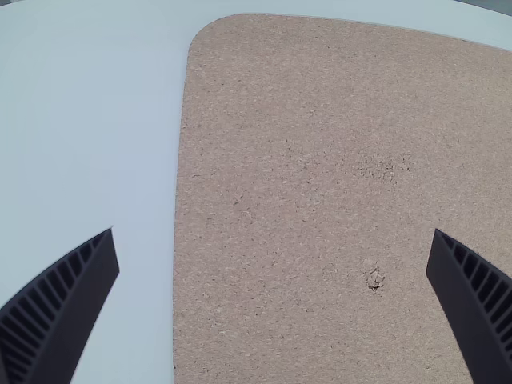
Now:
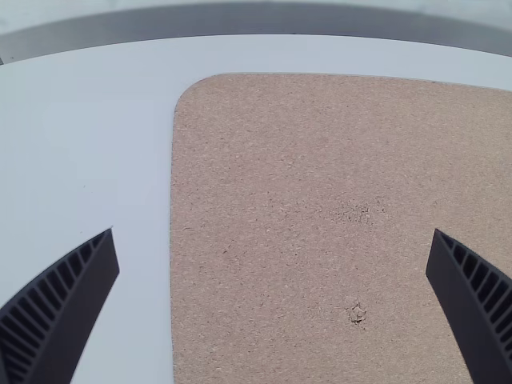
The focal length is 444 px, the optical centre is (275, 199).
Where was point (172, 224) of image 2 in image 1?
[180, 170]
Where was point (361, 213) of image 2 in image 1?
[385, 170]
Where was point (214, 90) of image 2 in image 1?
[232, 30]
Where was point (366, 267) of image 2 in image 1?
[387, 229]
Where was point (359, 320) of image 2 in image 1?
[377, 286]
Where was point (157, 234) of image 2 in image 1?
[163, 181]
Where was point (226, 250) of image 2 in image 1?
[237, 201]
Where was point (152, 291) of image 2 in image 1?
[154, 243]
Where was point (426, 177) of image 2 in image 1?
[454, 137]
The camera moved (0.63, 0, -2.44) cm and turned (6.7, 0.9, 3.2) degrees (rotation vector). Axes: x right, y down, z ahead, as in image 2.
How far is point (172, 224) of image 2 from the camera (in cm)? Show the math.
Match in image 1: (180, 170)
Lens distortion: small
Without the rotation = (180, 170) rotated by (-6.7, -0.9, -3.2) degrees = (173, 228)
Shift in y = 228 - 224 = 4 px, too small to triangulate
Estimated depth ~ 29.0 cm
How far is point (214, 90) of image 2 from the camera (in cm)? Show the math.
Match in image 1: (232, 30)
Lens distortion: too large to triangulate
Estimated depth ~ 32.9 cm
